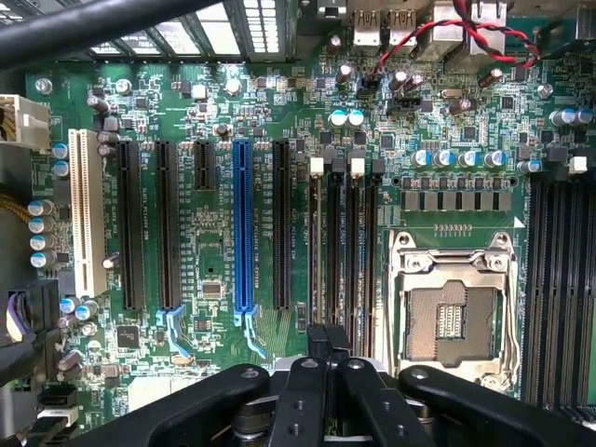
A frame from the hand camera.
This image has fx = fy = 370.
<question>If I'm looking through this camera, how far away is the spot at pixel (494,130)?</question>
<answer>20 cm</answer>
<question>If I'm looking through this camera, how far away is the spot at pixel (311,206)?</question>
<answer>20 cm</answer>
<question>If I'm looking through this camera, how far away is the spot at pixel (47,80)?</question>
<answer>19 cm</answer>
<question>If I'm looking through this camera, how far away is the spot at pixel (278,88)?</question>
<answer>20 cm</answer>
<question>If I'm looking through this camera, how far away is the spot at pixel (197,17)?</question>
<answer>15 cm</answer>
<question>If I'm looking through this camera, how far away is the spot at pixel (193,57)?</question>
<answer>19 cm</answer>
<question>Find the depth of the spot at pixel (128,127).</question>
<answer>20 cm</answer>
